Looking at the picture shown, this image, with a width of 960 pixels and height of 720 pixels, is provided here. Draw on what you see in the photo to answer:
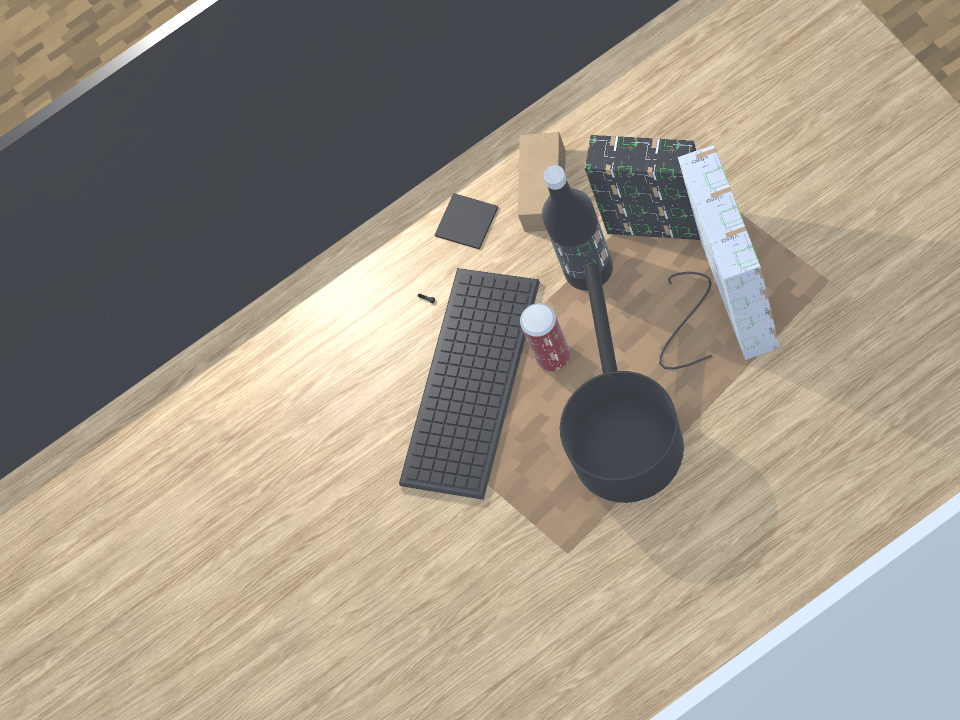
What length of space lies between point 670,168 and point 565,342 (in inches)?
12.11

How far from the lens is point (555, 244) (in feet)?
12.589

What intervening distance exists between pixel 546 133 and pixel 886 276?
1.854 ft

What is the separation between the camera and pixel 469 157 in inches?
161.00

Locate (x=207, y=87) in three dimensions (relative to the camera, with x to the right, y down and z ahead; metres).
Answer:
(-0.403, -0.403, 3.880)

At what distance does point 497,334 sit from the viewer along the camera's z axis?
12.909 ft

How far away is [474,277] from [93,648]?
796 millimetres

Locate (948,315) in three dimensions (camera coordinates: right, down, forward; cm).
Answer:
(68.3, -6.5, 382.0)

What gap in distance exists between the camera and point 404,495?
3876 millimetres

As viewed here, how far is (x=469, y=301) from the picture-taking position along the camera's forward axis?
396.7 cm

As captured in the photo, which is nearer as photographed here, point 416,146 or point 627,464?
point 627,464

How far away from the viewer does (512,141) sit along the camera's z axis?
4086 mm

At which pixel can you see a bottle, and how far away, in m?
(574,230), 3.782 m

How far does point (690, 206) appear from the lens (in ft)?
12.633

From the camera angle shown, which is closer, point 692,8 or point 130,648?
point 130,648

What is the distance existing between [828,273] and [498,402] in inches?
20.68

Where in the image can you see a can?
[545,337]

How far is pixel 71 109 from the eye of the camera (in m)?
3.733
